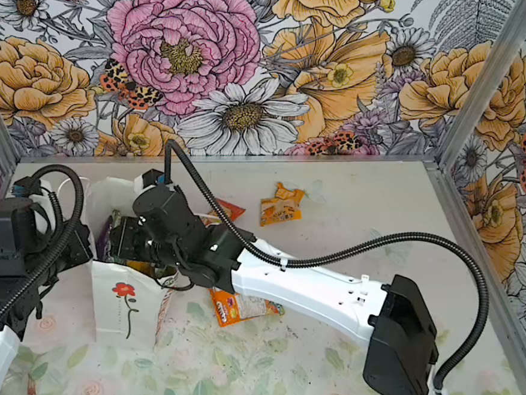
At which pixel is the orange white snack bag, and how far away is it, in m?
(229, 307), 0.917 m
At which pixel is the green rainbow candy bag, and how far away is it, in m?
(128, 247), 0.695 m
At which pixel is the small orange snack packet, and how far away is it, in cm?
(285, 207), 109.4 cm
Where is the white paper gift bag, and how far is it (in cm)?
(124, 305), 78.9 cm
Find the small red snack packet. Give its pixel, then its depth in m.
(231, 212), 1.082 m
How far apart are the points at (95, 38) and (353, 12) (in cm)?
55.8
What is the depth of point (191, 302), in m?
0.962
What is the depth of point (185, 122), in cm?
117.1
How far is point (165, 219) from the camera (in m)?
0.599
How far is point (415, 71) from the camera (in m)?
1.075
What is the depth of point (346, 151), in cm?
127.3
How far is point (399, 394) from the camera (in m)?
0.525
